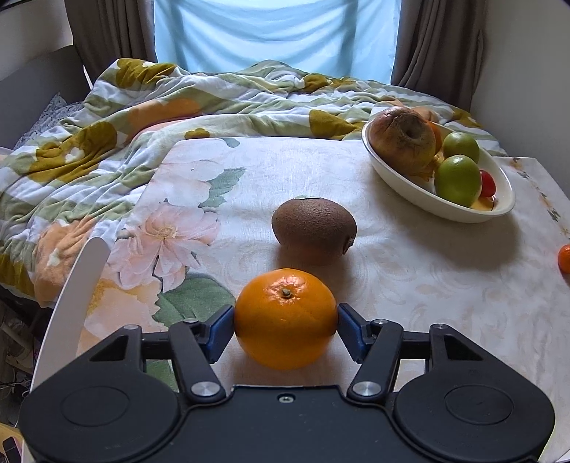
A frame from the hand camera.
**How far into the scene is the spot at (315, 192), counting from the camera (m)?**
0.259

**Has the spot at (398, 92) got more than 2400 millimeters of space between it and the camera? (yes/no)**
No.

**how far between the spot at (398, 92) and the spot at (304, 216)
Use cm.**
116.1

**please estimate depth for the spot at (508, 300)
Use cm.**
17.5

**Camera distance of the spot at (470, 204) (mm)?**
221

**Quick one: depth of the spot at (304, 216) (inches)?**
7.3

